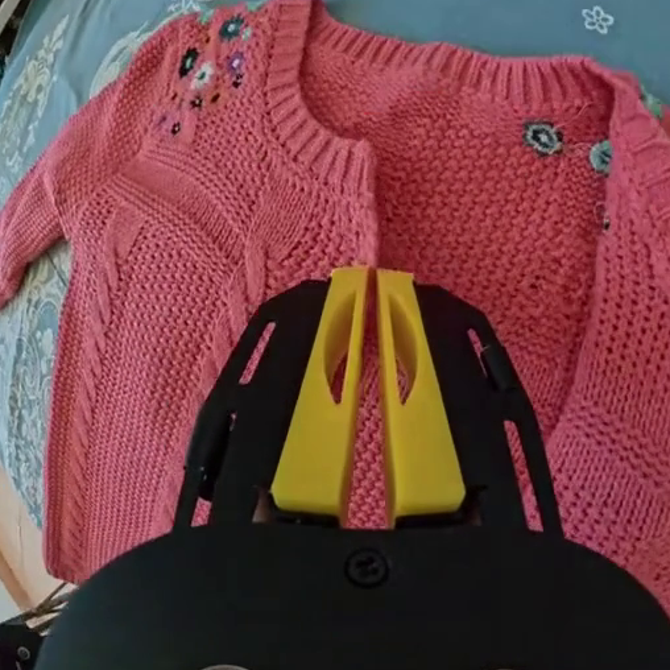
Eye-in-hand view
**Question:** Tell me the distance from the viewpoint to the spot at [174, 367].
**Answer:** 251 mm

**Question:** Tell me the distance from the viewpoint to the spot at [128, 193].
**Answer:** 252 mm

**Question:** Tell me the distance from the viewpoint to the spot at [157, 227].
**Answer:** 244 mm

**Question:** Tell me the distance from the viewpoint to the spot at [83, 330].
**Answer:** 291 mm

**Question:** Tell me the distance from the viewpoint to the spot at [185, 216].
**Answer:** 237 mm

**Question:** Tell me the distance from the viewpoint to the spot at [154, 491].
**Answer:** 280 mm

